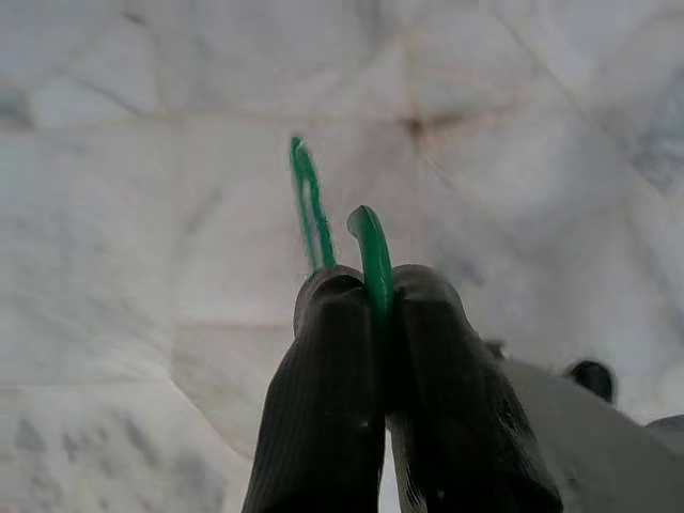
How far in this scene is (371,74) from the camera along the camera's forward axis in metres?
0.677

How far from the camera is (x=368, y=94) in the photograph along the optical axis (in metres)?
0.674

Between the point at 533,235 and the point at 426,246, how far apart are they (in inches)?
6.49

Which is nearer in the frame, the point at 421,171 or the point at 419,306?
the point at 419,306

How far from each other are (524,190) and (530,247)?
0.288 feet

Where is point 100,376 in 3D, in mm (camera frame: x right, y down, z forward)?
(-364, 182, 641)

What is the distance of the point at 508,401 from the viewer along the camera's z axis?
2.42 inches

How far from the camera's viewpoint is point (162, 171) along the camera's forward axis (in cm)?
68.3

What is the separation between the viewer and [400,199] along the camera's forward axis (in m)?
0.663

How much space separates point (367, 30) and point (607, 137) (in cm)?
41.2

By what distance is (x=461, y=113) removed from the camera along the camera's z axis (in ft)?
2.208

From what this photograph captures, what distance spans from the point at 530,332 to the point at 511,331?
1.11 inches

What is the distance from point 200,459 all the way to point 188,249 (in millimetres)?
313

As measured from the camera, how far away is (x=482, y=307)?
2.157 feet

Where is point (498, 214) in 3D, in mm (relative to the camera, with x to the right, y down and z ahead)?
(234, -62, 663)

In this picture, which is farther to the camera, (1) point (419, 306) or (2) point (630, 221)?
(2) point (630, 221)

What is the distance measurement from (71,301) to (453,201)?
1.951 ft

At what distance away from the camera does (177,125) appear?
27.65 inches

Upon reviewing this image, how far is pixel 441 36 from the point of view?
2.236ft

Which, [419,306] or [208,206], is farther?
[208,206]

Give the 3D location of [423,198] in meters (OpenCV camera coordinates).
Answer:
(0.119, -0.086, 0.664)
